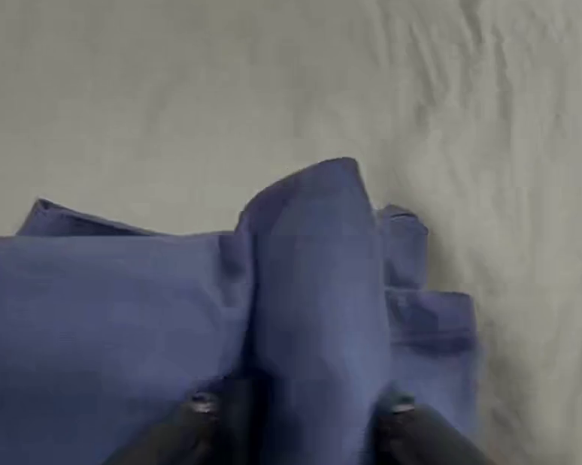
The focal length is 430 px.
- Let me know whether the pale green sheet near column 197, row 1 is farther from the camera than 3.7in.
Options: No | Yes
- Yes
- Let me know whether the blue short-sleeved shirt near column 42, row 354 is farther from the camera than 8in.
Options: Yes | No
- No
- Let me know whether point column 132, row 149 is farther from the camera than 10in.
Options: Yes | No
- No
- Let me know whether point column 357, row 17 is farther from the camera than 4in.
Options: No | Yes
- Yes
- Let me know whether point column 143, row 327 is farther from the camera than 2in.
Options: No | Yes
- Yes
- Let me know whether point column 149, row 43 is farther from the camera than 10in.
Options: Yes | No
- No
